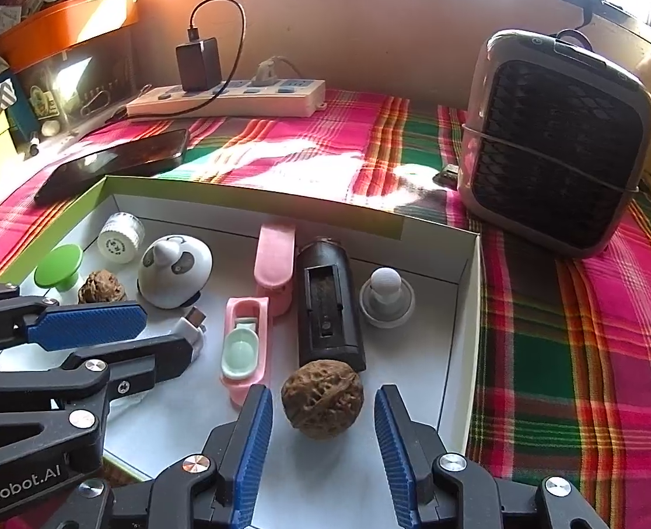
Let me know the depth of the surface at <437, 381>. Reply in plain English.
It's 143 mm away.
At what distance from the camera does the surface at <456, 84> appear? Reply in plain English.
Around 422 mm.
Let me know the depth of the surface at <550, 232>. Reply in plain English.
About 196 mm.
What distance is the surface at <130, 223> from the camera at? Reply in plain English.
I'd say 190 mm.
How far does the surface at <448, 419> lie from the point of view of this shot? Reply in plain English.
Roughly 118 mm from the viewpoint.
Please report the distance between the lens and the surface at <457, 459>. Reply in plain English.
That's 75 mm.
